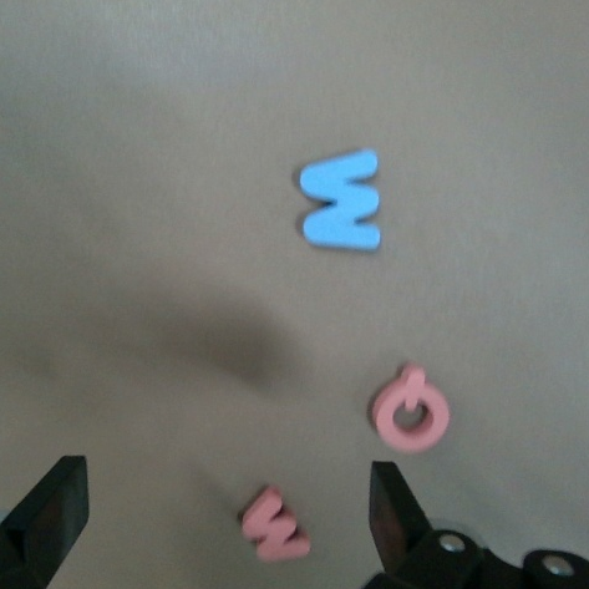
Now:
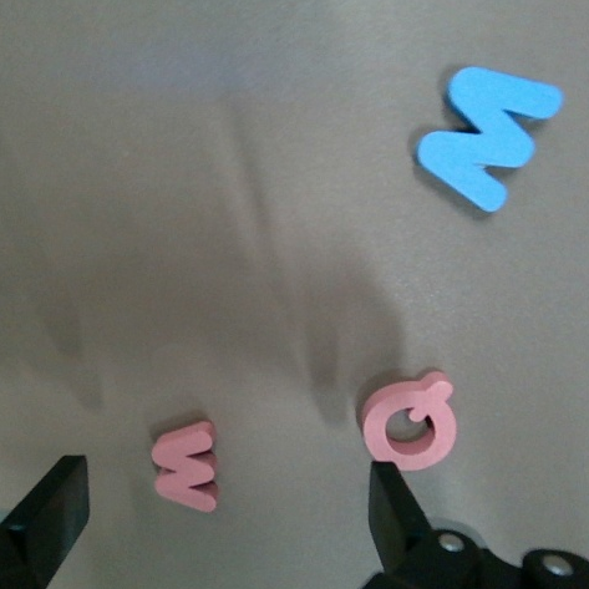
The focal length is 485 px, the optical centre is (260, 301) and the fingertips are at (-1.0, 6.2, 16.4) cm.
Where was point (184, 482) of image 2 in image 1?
[277, 542]
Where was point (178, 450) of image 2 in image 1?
[262, 519]
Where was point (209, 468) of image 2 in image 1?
[290, 522]
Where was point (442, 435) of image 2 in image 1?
[436, 409]
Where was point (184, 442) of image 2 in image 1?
[263, 510]
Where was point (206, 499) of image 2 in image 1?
[299, 546]
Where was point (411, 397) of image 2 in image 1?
[400, 391]
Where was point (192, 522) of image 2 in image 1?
[297, 568]
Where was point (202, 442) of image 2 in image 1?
[275, 505]
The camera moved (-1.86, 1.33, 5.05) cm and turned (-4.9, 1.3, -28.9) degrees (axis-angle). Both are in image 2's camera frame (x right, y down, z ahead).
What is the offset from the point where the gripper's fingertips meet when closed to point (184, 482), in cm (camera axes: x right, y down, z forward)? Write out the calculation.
Match in image 1: (277, 542)
Lens distortion: small
With the camera's turn undone = (277, 542) rotated by (4.9, -1.3, 28.9) degrees = (162, 471)
Disparity in x = 162 - 184 = -22 px
Pixels from centre = 162 - 260 = -98 px
Depth = (focal length * move right - pixels from centre * move ahead) / disparity = (485 * (-1.86) - (-98) * 5.05) / (-22) = (-902.1 - (-494.9)) / (-22) = -407.2 / (-22) = 18.5 cm
Right of the camera = (x - centre x) * depth / focal length = (184 - 260) * 18.5 / 485 = -2.9 cm
Down from the camera = (y - centre y) * depth / focal length = (482 - 301) * 18.5 / 485 = 6.9 cm
Offset = (right, down, depth) - fingertips = (-2.9, 6.9, 18.5) - (-1.0, 6.2, 16.4) = (-1.9, 0.7, 2.1) cm
Between the fingers? no
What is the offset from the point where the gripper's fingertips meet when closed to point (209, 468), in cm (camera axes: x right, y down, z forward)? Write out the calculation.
Match in image 1: (290, 522)
Lens distortion: small
With the camera's turn undone = (290, 522) rotated by (4.9, -1.3, 28.9) degrees = (182, 460)
Disparity in x = 182 - 209 = -27 px
Pixels from centre = 182 - 260 = -78 px
Depth = (focal length * move right - pixels from centre * move ahead) / disparity = (485 * (-1.86) - (-78) * 5.05) / (-27) = (-902.1 - (-393.9)) / (-27) = -508.2 / (-27) = 18.8 cm
Right of the camera = (x - centre x) * depth / focal length = (209 - 260) * 18.8 / 485 = -2.0 cm
Down from the camera = (y - centre y) * depth / focal length = (468 - 301) * 18.8 / 485 = 6.5 cm
Offset = (right, down, depth) - fingertips = (-2.0, 6.5, 18.8) - (-1.0, 6.2, 16.4) = (-1.0, 0.3, 2.4) cm
Between the fingers? no
